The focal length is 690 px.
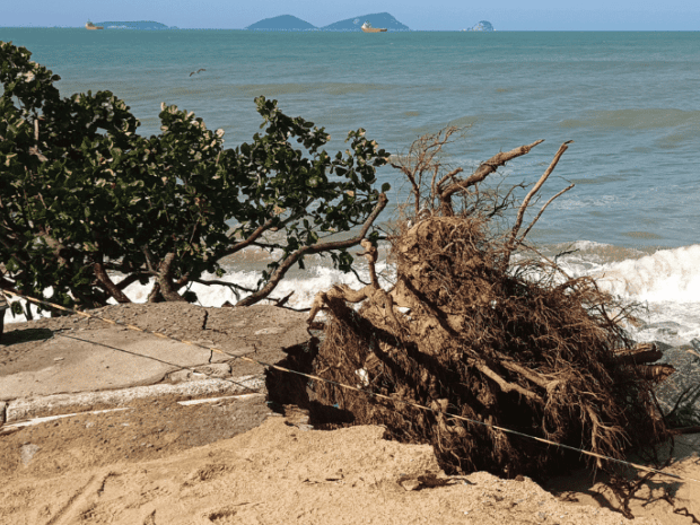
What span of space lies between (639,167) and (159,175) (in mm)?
16056

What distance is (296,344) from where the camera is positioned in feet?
16.5

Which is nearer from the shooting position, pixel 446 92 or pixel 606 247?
pixel 606 247

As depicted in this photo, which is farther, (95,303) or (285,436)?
(95,303)

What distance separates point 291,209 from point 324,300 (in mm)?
2007

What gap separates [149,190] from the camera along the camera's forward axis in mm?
5458

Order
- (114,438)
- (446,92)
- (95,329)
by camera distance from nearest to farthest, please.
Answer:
(114,438) < (95,329) < (446,92)

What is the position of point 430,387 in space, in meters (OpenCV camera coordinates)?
(0.50, 0.77, 4.25)

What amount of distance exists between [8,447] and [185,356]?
118 centimetres

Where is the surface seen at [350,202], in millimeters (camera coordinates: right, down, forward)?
(6, -531, 6164)

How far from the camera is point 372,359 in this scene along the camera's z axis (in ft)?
14.3

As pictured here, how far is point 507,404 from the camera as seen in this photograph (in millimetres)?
4253

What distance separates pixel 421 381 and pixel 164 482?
1602 mm

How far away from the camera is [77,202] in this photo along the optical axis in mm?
5193

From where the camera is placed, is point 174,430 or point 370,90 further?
point 370,90

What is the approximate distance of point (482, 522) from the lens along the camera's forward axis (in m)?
3.22

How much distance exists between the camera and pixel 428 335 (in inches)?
168

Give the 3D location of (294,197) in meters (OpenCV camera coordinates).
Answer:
(-0.47, -0.55, 5.84)

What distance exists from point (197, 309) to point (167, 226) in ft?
2.56

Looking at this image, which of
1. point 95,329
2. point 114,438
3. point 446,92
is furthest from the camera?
point 446,92

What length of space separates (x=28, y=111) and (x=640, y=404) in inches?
220

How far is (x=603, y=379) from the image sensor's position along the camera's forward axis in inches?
165

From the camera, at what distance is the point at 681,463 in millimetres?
4380
